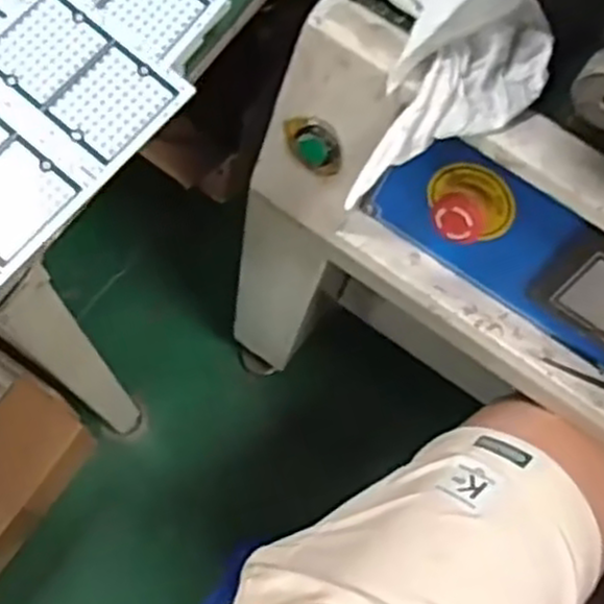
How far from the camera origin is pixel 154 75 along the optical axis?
1.540 ft

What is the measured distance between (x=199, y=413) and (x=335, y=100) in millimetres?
680

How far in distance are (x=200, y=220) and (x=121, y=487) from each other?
1.316 feet

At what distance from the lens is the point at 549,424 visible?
2.216 ft

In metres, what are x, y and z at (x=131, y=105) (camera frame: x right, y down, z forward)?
(-0.100, -0.114, 0.463)

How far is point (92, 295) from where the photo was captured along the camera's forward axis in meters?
1.135

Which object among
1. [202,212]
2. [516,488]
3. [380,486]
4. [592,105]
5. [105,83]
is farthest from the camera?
[202,212]

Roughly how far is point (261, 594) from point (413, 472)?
0.526ft

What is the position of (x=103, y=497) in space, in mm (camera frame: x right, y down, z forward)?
(-286, 281, 1105)

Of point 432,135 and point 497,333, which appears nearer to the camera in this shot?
point 432,135

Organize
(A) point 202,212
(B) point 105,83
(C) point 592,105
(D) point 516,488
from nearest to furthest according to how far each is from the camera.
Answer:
(C) point 592,105, (B) point 105,83, (D) point 516,488, (A) point 202,212

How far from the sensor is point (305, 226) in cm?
64.8

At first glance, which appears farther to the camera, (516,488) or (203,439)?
(203,439)

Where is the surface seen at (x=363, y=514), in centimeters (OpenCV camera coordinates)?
(4.8, 17.0, 62.8)

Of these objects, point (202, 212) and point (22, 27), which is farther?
point (202, 212)

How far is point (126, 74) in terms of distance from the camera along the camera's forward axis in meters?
0.468

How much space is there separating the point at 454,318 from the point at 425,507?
0.482 ft

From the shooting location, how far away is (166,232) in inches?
44.91

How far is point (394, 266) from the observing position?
0.629 metres

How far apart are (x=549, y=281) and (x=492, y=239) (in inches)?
2.02

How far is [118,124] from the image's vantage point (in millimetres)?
459

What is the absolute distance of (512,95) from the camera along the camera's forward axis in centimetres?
51.0

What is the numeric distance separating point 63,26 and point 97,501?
78.9 centimetres
